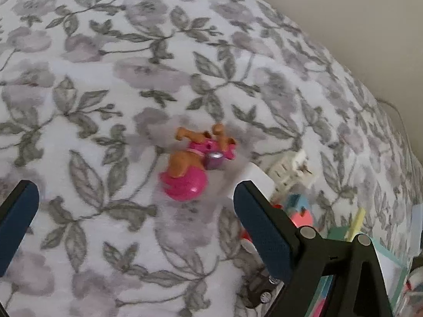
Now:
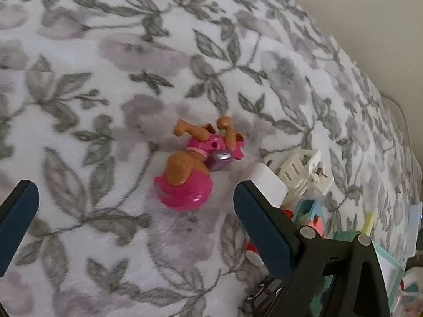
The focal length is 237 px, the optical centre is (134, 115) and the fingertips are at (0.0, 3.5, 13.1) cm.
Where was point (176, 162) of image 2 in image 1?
[176, 159]
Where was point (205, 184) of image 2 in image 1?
[200, 177]
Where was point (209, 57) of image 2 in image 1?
[207, 75]
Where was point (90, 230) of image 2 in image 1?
[107, 218]
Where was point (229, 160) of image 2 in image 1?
[221, 159]
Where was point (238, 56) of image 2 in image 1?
[232, 73]
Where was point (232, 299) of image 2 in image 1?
[230, 285]
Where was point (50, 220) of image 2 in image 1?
[73, 210]
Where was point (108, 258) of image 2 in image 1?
[121, 242]
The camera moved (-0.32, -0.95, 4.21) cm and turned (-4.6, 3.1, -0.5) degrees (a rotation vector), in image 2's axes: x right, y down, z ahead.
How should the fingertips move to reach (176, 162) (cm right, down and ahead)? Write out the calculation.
Match in image 1: (176, 159)
Lens distortion: small
Without the rotation = (176, 159) rotated by (4.6, -3.1, 0.5) degrees = (162, 140)
Parallax in y = 140 - 162 = -22 px
Pixels from centre = 140 - 115 = 25 px
Depth = (focal length * move down - pixels from centre * move ahead) / parallax = (237 * (-0.95) - 25 * 4.21) / (-22) = (-225.15 - 105.25) / (-22) = -330.4 / (-22) = 15.0 cm
Right of the camera = (x - centre x) * depth / focal length = (176 - 134) * 15.0 / 237 = 2.7 cm
Down from the camera = (y - centre y) * depth / focal length = (162 - 115) * 15.0 / 237 = 3.0 cm
Offset = (right, down, depth) - fingertips = (2.7, 3.0, 15.0) - (0.0, 3.5, 13.1) = (2.7, -0.5, 1.9) cm
Would closing now pinch that exact spot? no
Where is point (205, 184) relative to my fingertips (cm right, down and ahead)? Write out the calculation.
Match in image 1: (200, 177)
Lens distortion: small
Without the rotation = (200, 177) rotated by (4.6, -3.1, 0.5) degrees = (185, 157)
Parallax in y = 157 - 184 = -27 px
Pixels from centre = 157 - 115 = 42 px
Depth = (focal length * move down - pixels from centre * move ahead) / parallax = (237 * (-0.95) - 42 * 4.21) / (-27) = (-225.15 - 176.82) / (-27) = -401.97 / (-27) = 14.9 cm
Right of the camera ~ 4.7 cm
Down from the camera ~ 4.6 cm
Offset = (right, down, depth) - fingertips = (4.7, 4.6, 14.9) - (0.0, 3.5, 13.1) = (4.7, 1.1, 1.8) cm
Would closing now pinch that exact spot? maybe
